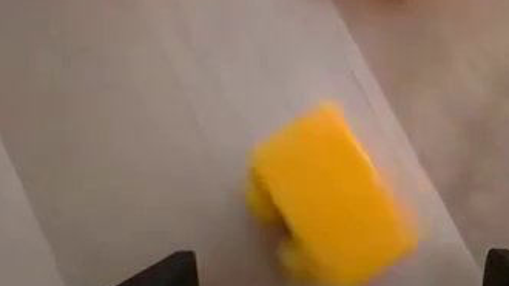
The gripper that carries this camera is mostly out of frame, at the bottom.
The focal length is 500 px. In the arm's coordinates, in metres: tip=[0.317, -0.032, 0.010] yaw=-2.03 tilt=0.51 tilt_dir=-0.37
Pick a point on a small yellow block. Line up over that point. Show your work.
Small yellow block: at (316, 184)
Going straight down, the gripper lands at: (342, 284)
Gap right in the image ~ -0.005 m
Gap up in the image ~ 0.020 m
Image right, in the arm's axes = (cos(yaw), sin(yaw)) = (cos(-2.03), sin(-2.03)) = (-0.443, -0.896)
Image up, in the arm's axes = (-sin(yaw), cos(yaw)) = (0.896, -0.443)
Move = gap right * image right + gap up * image up = -0.005 * (-0.443, -0.896) + 0.020 * (0.896, -0.443) = (0.020, -0.004) m
Goal = tip + move = (0.317, -0.032) + (0.020, -0.004) = (0.337, -0.036) m
Distance to move = sqrt(0.020**2 + (-0.004)**2) = 0.02040 m
Lined up already (within 0.02 m)? 0.02040 >= 0.02, so no
